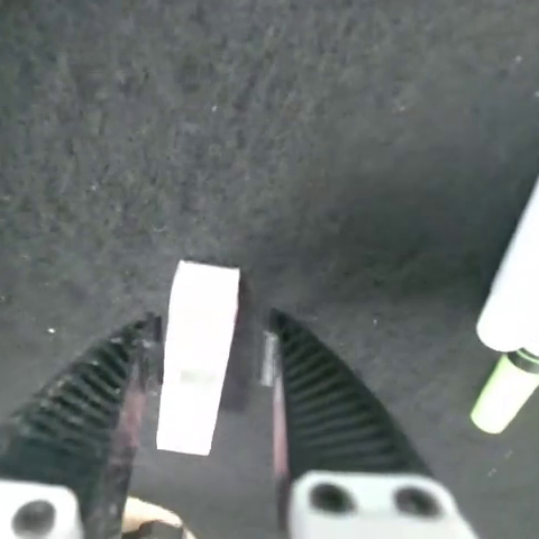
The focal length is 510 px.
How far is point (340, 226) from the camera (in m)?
0.119
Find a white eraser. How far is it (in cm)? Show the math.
Location: (197, 355)
Opposite edges: (164, 353), (227, 363)
Apparent size = √((227 - 164)² + (363 - 353)²) = 64 px
Physical size ≈ 1.6 cm
Distance from the camera = focal length · physical size / apparent size = 510 · 1.6 / 64 = 12.8 cm
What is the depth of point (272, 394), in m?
0.154
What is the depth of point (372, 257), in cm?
12.3
